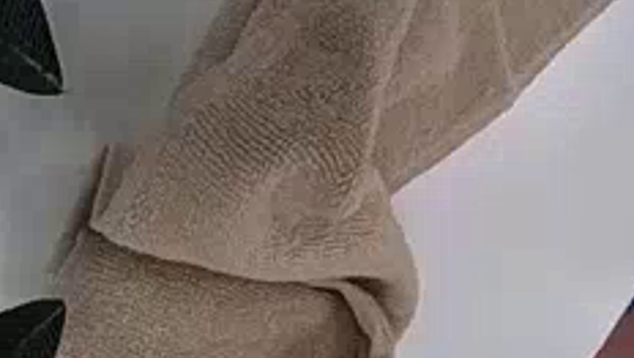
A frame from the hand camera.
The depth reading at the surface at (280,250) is 25 centimeters.
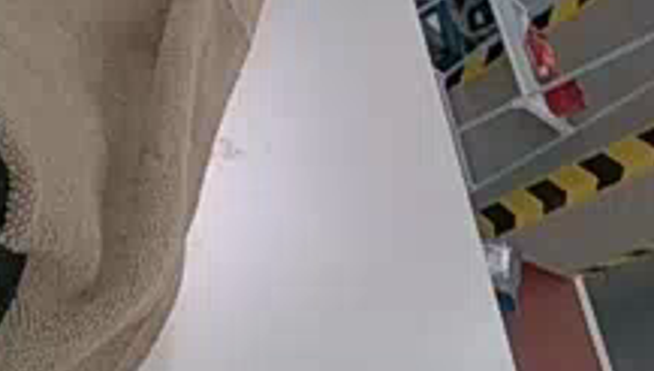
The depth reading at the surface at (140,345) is 29 centimeters.
